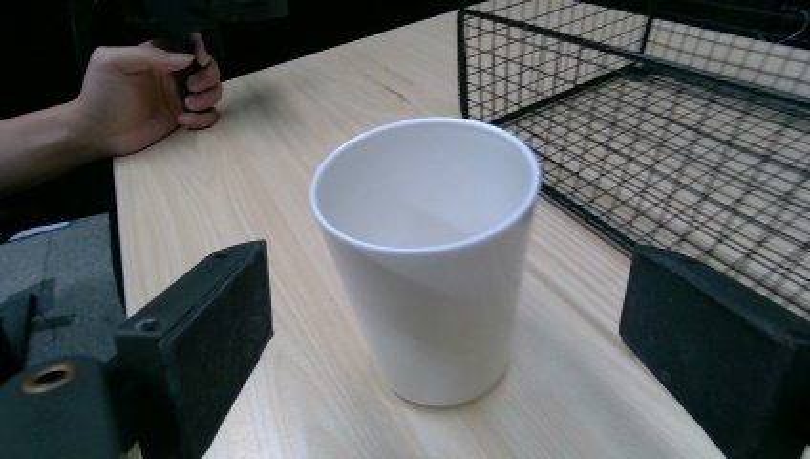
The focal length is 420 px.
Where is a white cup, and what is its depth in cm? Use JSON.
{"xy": [430, 259], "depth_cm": 11.1}
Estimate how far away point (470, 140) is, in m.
0.16
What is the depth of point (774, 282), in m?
0.21
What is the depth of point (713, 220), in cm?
24.2
